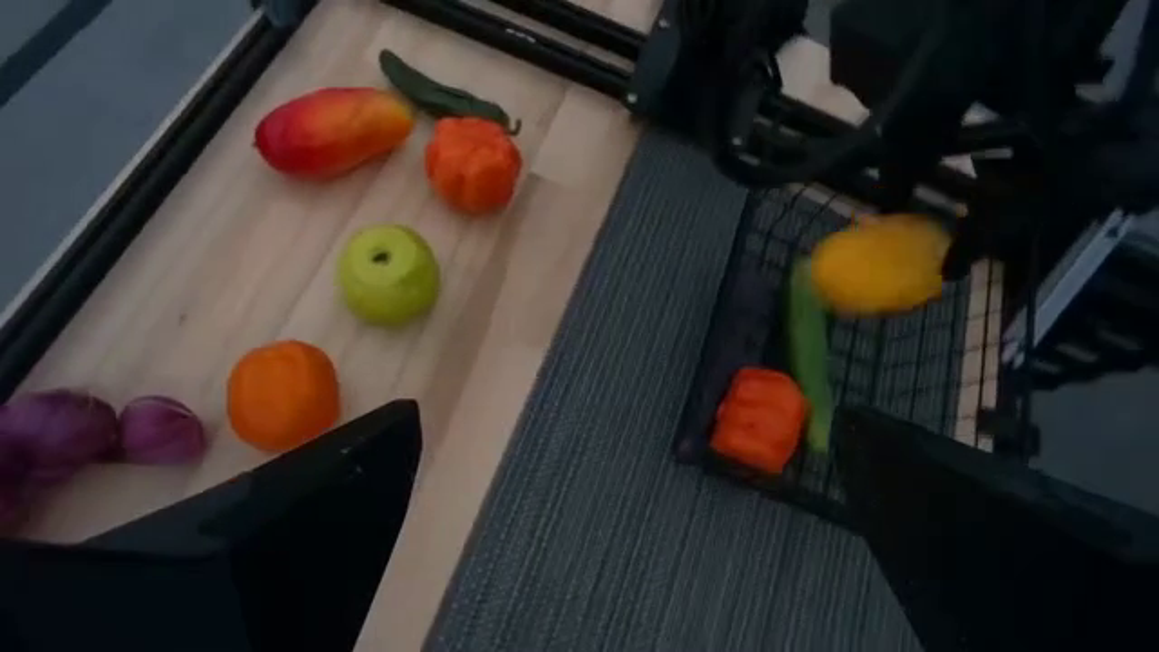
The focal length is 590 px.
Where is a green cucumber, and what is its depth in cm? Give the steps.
Pixel: (806, 310)
Edges: (800, 261), (818, 451)
Size in the image = √((818 - 800)² + (451 - 261)²) = 191 px
Real size ≈ 16.3 cm
Distance from the camera = focal length × real size / size in the image = 590 × 16.3 / 191 = 50.4 cm
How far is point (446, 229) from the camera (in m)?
0.491
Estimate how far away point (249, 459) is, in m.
0.402
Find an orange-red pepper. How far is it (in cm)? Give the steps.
Pixel: (763, 410)
Edges: (742, 464), (779, 372)
Size in the image = √((779 - 742)² + (464 - 372)²) = 99 px
Real size ≈ 7.3 cm
Distance from the camera = focal length × real size / size in the image = 590 × 7.3 / 99 = 43.5 cm
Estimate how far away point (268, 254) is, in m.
0.455
